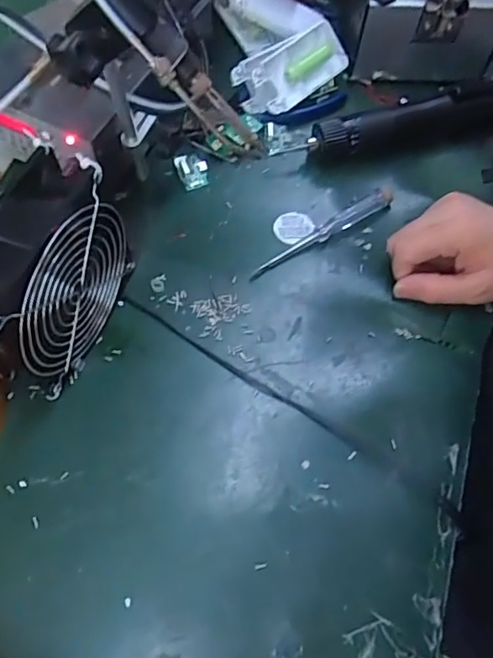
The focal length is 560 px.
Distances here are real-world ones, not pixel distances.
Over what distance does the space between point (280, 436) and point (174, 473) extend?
0.076 metres

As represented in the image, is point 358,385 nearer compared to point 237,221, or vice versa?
point 358,385

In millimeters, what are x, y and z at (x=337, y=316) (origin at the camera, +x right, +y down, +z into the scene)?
(69, -9, 425)

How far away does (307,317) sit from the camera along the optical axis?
1.386ft

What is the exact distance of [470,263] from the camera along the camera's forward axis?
0.402 meters

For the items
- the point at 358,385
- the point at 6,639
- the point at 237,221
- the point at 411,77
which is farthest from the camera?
the point at 411,77

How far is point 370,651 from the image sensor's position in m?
0.331

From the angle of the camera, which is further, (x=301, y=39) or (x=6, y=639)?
(x=301, y=39)

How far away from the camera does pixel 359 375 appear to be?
0.407 m

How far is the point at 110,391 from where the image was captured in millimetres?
398

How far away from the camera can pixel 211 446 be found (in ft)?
1.257

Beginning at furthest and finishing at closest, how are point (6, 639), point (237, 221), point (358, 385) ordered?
point (237, 221) > point (358, 385) > point (6, 639)

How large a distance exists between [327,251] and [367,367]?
0.099 meters

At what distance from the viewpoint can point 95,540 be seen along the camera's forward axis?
35.2cm

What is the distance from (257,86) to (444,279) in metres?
0.232

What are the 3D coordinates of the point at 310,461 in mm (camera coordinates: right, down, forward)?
(43, 89, 380)

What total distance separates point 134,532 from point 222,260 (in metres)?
0.208

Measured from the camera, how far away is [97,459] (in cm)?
37.6

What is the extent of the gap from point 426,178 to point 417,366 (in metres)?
0.177

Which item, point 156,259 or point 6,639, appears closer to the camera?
point 6,639

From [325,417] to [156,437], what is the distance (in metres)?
0.117

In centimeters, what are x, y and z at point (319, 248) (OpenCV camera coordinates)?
(5.8, -6.4, 44.7)

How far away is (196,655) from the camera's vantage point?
12.95 inches
